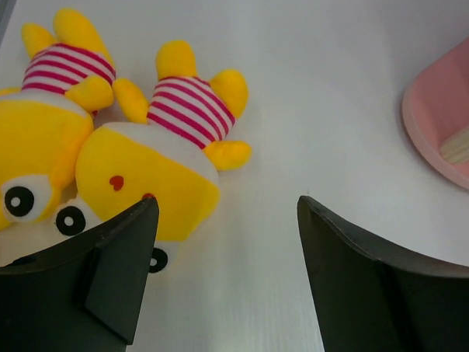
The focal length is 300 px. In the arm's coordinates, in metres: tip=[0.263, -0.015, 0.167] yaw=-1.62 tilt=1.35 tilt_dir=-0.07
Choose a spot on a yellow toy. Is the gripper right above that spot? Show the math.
Yellow toy: at (29, 134)
Where the gripper would land: (209, 259)
Offset right in the image ≈ -0.143 m
Offset up in the image ≈ 0.072 m
Image right, in the arm's axes = (cos(yaw), sin(yaw)) = (cos(-1.62), sin(-1.62)) = (-0.049, -0.999)
Image up, in the arm's axes = (-sin(yaw), cos(yaw)) = (0.999, -0.049)
Move = offset right * image right + offset up * image up = -0.143 * (-0.049, -0.999) + 0.072 * (0.999, -0.049) = (0.079, 0.139) m
New position = tip + move = (0.263, -0.015) + (0.079, 0.139) = (0.342, 0.124) m
Distance to move = sqrt(0.079^2 + 0.139^2) = 0.160 m
Lined up (within 0.02 m)? 0.160 >= 0.02, so no
